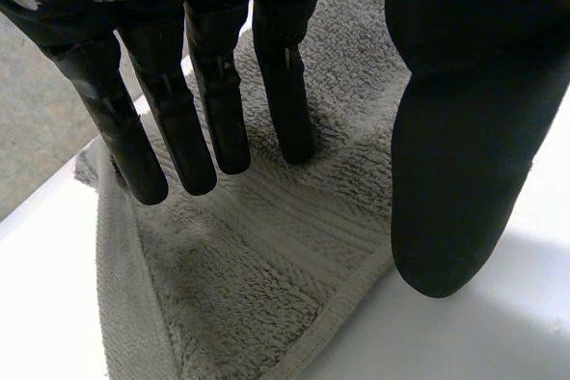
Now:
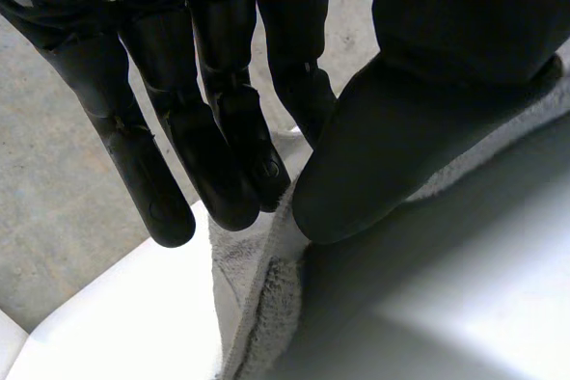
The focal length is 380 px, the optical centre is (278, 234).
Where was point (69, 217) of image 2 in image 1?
out of view
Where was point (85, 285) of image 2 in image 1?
[6, 214]
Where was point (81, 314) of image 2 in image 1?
[7, 244]
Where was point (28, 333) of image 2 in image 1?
out of view
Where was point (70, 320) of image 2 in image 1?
out of view
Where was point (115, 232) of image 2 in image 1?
[30, 155]
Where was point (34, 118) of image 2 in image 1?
out of view
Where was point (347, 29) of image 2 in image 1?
out of view
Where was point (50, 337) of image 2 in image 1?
out of view
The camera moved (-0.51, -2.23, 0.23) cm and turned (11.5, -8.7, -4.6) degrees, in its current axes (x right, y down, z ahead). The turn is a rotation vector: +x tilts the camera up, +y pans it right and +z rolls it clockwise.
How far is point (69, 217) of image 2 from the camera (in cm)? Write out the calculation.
In image 1: out of view, so can't triangulate
Depth by eye ≈ 60.7 cm
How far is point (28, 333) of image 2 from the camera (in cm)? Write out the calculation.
In image 1: out of view, so can't triangulate
Depth by eye ≈ 60.6 cm
